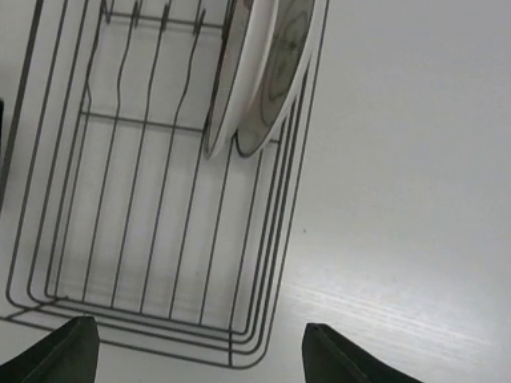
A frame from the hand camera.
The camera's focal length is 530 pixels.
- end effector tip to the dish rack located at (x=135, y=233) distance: 0.400 m.
